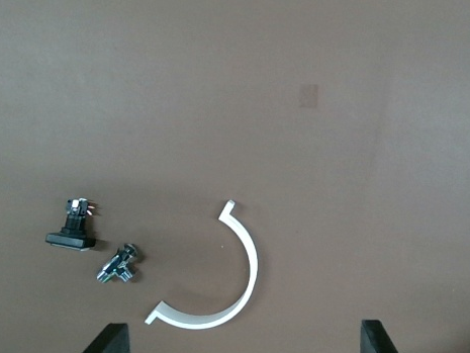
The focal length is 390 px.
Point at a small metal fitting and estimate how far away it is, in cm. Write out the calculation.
Position in the image: (120, 265)
Endpoints: (109, 281), (138, 250)
Apparent size = √((138 - 109)² + (281 - 250)²) = 42 px
True size ≈ 5.5 cm
Depth = focal length · true size / apparent size = 390 · 5.5 / 42 = 51.1 cm
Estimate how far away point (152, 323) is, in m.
0.526
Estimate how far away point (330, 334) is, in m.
0.519
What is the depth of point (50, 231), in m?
0.519
